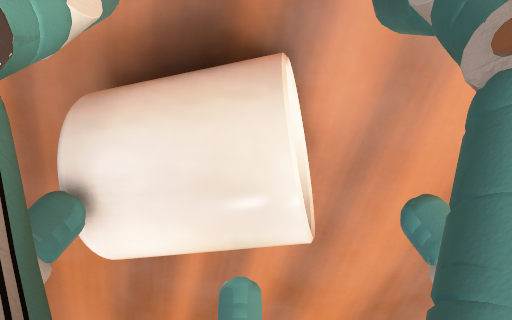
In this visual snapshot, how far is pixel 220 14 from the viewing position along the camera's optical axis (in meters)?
0.190

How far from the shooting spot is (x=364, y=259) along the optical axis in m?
0.286

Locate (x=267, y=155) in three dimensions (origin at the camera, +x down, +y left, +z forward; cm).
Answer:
(-0.2, -0.4, 14.6)

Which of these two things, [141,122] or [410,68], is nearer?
[141,122]

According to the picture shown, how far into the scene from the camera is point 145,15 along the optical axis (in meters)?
0.191

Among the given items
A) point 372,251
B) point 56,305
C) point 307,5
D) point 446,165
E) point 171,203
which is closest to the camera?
point 171,203

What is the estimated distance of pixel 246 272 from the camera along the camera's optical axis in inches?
11.69

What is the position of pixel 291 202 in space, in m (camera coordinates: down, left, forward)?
(0.015, -0.012, 0.149)

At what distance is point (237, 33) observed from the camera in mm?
195

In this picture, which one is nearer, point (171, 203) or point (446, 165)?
point (171, 203)

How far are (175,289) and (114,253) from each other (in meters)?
0.145

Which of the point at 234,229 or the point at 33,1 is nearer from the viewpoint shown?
the point at 33,1

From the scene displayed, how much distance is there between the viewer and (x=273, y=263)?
0.290m

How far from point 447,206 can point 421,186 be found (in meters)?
0.101

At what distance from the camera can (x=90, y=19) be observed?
0.281ft

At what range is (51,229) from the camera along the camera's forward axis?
0.463 ft

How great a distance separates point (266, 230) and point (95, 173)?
0.216ft

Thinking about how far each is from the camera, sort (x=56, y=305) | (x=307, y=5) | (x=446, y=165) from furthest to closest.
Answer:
1. (x=56, y=305)
2. (x=446, y=165)
3. (x=307, y=5)

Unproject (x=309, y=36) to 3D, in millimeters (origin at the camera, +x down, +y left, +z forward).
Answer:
(-56, -24, 195)

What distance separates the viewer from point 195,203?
0.154 m

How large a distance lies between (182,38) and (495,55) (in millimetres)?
158

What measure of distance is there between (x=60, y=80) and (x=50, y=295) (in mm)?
184

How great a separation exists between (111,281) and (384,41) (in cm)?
24.0
